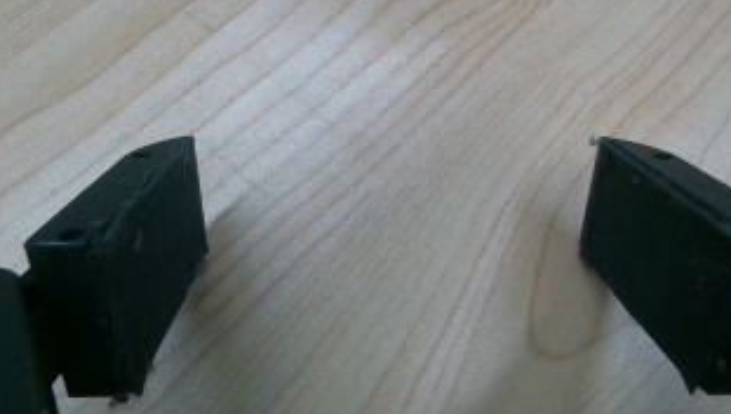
Give the depth of the spot at pixel [445, 219] relative to the camera. Use cm. Reply in plain English. In this image, the depth of the spot at pixel [445, 219] is roughly 10.5 cm.
How much is the distance from the spot at pixel [680, 179] to the spot at pixel [551, 384] in cm? Reply in plain English. The vector from the spot at pixel [680, 179] to the spot at pixel [551, 384] has a length of 4.3 cm.
If I'm looking through this camera, how far away is the spot at pixel [661, 43] in cm? Reply in plain English. The spot at pixel [661, 43] lies at roughly 12.4 cm from the camera.
